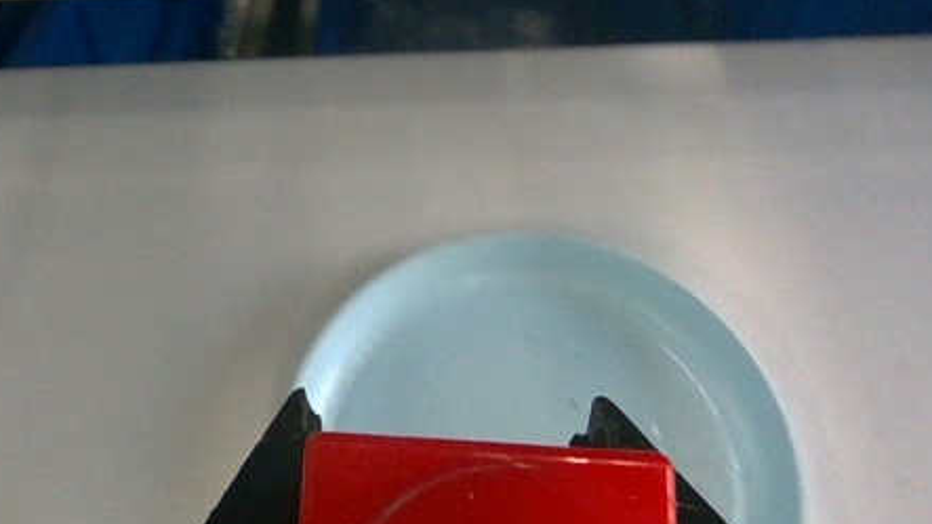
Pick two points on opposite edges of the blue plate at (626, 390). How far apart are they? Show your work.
Actual size ~ 17.0 cm
Edges: (350, 299), (790, 445)
Size in the image = sqrt((790 - 350)**2 + (445 - 299)**2) = 464 px
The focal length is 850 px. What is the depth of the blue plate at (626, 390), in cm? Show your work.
Distance = focal length * actual size / size in the image = 850 * 17.0 / 464 = 31.1 cm
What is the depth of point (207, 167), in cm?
40.0
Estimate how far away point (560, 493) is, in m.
0.07
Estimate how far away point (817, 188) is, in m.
0.38
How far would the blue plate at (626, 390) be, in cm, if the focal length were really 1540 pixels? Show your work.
Distance = focal length * actual size / size in the image = 1540 * 17.0 / 464 = 56.4 cm
